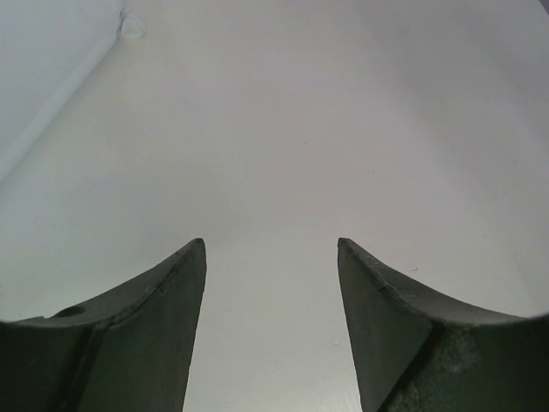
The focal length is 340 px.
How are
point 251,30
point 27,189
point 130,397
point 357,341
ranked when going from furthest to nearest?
1. point 251,30
2. point 27,189
3. point 357,341
4. point 130,397

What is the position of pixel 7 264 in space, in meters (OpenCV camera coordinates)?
(-0.215, 0.047, 0.271)

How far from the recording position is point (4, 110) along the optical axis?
25.4 centimetres

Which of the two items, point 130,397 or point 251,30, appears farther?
point 251,30

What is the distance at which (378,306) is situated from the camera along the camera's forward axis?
0.09 metres

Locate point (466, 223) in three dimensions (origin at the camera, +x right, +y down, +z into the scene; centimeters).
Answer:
(22.1, 2.0, 38.5)

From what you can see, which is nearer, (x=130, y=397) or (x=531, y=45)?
(x=130, y=397)

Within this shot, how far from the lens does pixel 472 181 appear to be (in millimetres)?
408

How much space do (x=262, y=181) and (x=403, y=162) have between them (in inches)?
6.76

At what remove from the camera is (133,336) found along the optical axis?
7.5cm

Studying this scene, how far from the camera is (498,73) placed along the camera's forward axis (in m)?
0.49

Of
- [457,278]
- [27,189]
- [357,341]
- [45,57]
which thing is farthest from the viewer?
[457,278]

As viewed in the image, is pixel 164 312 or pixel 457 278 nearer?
pixel 164 312

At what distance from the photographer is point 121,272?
28.8cm

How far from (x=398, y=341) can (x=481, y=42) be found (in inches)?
22.78

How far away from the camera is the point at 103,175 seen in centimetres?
31.1

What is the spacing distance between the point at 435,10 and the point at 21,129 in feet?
1.81

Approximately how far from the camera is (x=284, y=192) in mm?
347

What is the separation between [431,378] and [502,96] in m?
0.54

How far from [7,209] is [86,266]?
0.272 feet

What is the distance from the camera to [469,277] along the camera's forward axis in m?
0.36

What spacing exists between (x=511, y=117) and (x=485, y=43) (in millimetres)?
129

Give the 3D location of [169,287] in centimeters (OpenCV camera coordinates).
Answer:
(-3.1, 2.4, 9.9)
